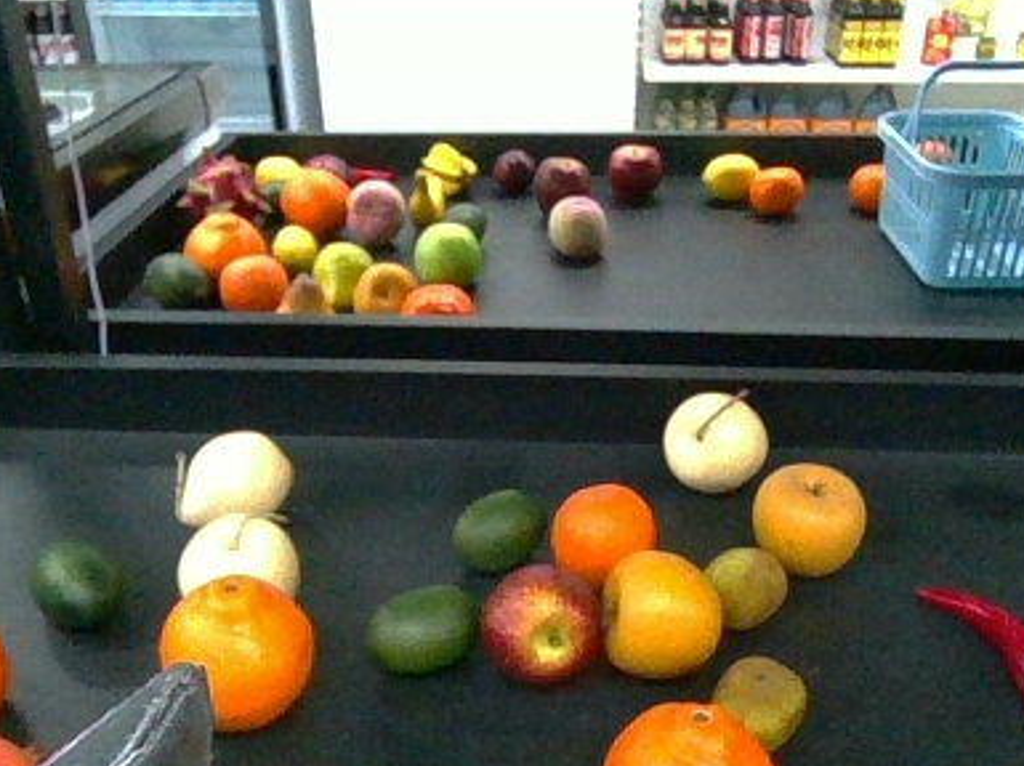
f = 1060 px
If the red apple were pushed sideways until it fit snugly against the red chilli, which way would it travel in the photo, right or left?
Right

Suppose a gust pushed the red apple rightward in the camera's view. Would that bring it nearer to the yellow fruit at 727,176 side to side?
Yes

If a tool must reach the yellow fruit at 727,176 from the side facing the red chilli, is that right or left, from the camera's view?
Right

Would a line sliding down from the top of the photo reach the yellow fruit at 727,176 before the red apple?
Yes

